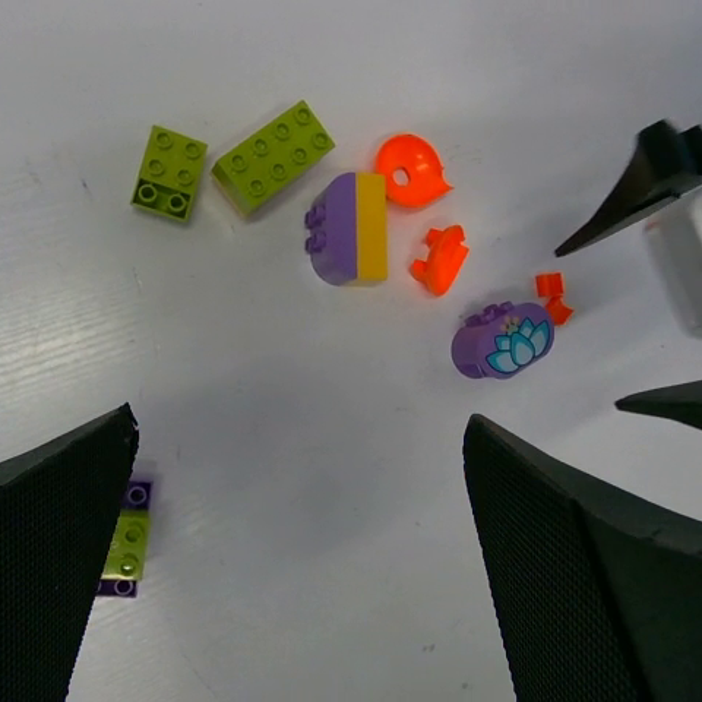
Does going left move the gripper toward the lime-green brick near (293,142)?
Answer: yes
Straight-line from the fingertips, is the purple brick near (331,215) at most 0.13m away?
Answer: no
